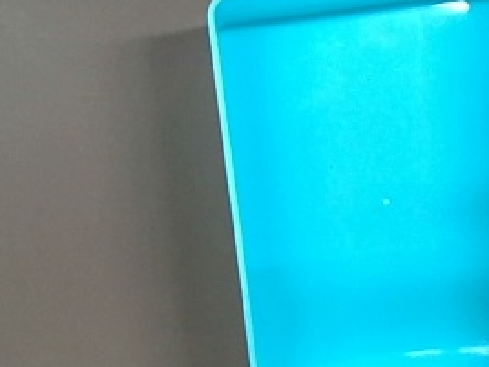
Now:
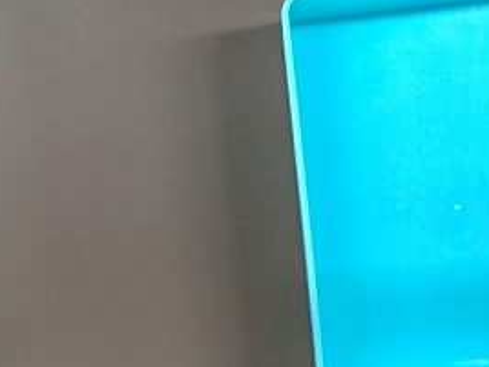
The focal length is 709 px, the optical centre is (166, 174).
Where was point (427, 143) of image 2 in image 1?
[356, 141]
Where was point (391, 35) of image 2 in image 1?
[319, 38]
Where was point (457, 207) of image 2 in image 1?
[385, 203]
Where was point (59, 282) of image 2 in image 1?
out of view
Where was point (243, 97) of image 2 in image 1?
[177, 99]
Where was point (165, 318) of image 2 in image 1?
[105, 318]
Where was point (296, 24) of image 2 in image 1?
[223, 27]
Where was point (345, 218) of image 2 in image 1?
[279, 215]
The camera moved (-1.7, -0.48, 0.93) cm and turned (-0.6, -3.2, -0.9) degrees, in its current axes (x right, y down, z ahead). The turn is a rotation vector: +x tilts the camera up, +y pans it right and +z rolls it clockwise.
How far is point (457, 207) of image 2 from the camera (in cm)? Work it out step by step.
In image 1: (385, 203)
Lens distortion: small
Without the rotation = (385, 203) rotated by (0.6, 3.2, 0.9) degrees = (429, 200)
Parallax in x = 429 - 457 = -28 px
Pixels from centre = 429 - 166 = 263 px
Depth = (focal length * move right - pixels from centre * move ahead) / parallax = (709 * (-1.7) - 263 * 0.93) / (-28) = (-1205.3 - 244.59) / (-28) = -1449.89 / (-28) = 51.8 cm
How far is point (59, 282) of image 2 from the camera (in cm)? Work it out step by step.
In image 1: out of view, so can't triangulate
Depth by eye ≈ 53.6 cm
